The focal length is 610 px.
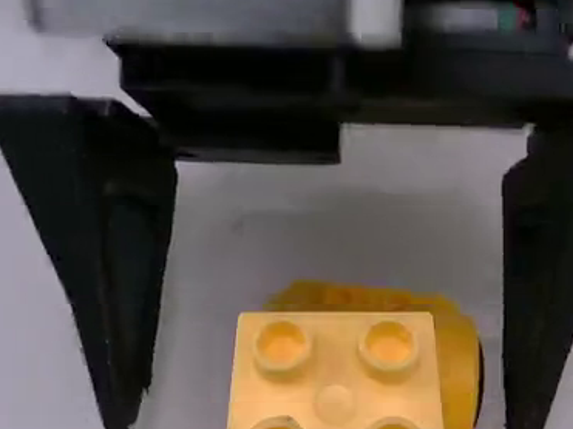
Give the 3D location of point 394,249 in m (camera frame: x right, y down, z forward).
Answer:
(0.036, 0.012, 0.200)

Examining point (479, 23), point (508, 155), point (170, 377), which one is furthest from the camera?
point (508, 155)

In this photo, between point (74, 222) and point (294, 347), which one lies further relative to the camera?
point (74, 222)

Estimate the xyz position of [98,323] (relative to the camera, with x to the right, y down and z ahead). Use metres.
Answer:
(-0.041, 0.024, 0.135)

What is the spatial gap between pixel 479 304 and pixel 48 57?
8.21 inches

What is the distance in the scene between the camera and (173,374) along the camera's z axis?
175 millimetres

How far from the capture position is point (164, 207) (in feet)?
0.564

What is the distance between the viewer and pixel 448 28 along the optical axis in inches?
4.68

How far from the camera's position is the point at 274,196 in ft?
0.713

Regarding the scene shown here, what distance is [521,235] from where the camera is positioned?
6.06 inches

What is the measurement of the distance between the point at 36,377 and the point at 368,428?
128 millimetres

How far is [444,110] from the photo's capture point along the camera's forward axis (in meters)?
0.127

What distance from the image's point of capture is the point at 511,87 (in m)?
0.115

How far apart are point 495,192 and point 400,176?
0.034m

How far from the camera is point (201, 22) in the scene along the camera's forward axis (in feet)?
0.241

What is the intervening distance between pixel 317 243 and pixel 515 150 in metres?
0.087

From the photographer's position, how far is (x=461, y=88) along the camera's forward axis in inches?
4.62

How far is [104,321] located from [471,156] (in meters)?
0.149

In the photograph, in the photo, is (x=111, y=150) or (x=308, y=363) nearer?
(x=308, y=363)

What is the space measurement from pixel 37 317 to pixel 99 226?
0.244 ft

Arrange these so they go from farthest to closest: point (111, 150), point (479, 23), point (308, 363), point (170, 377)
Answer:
point (170, 377) → point (111, 150) → point (479, 23) → point (308, 363)

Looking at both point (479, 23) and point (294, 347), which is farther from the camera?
point (479, 23)

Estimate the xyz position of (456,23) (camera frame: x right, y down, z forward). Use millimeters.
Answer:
(33, -37, 119)
